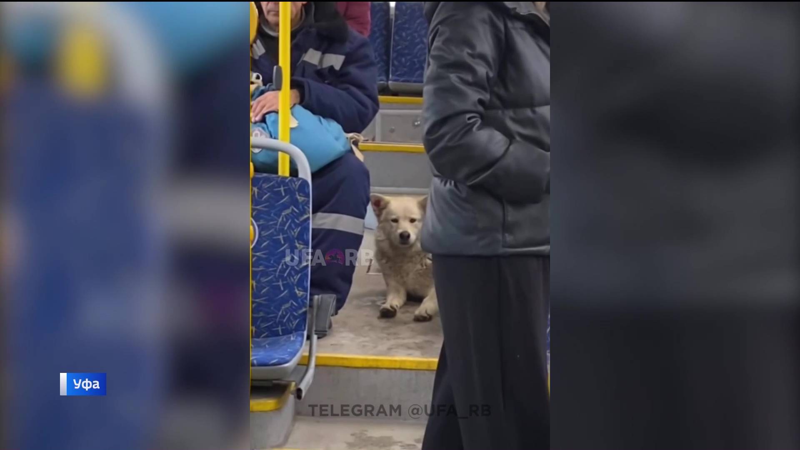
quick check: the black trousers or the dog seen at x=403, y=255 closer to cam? The black trousers.
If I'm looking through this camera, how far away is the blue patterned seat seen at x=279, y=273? 3.08 m.
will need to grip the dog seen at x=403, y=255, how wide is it 0.18 m.
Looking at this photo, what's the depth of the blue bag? 3.02 m.
